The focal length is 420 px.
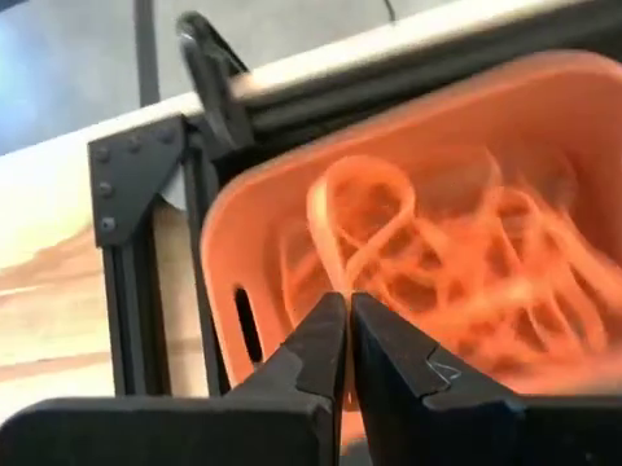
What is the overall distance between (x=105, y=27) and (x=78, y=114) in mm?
305

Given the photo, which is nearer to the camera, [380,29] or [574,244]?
[574,244]

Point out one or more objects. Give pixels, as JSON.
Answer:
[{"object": "orange rubber band", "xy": [360, 212]}]

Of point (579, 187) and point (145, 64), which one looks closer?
point (579, 187)

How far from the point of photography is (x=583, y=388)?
0.452 ft

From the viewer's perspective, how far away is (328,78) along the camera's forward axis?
0.660 feet

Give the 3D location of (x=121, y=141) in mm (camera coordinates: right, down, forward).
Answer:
(-103, -49, 226)

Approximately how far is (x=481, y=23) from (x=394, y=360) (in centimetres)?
17.3

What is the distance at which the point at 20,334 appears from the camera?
26.1 cm

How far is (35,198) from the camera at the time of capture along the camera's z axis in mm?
269

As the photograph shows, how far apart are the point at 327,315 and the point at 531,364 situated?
0.104m

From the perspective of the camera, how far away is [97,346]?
24.1 cm

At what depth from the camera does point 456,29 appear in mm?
188

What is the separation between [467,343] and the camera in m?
0.158

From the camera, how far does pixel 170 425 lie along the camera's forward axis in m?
0.034

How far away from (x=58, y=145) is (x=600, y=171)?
11.58 inches

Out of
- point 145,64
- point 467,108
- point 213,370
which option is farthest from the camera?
point 145,64

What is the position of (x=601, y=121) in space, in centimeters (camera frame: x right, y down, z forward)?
(9.9, -3.8, 14.2)
